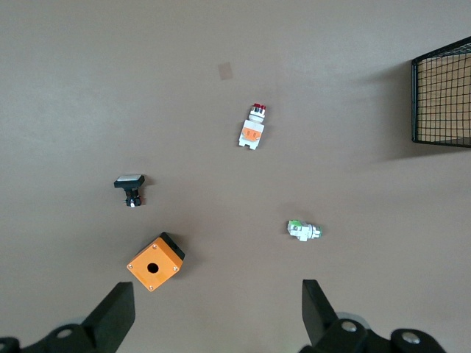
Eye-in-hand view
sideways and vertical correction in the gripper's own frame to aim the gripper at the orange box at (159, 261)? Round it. Left by 14 cm and down by 13 cm.
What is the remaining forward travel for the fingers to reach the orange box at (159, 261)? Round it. 37 cm.
